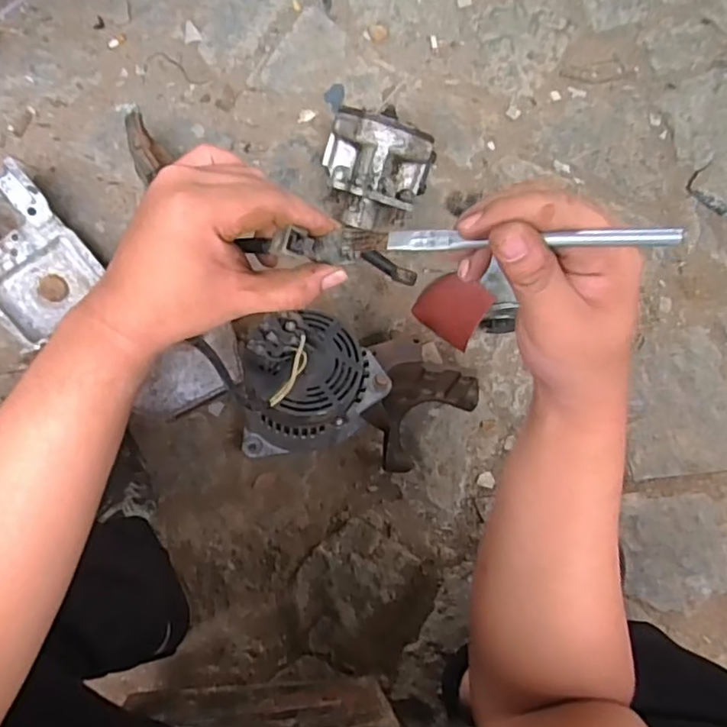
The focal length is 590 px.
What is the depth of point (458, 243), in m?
0.294
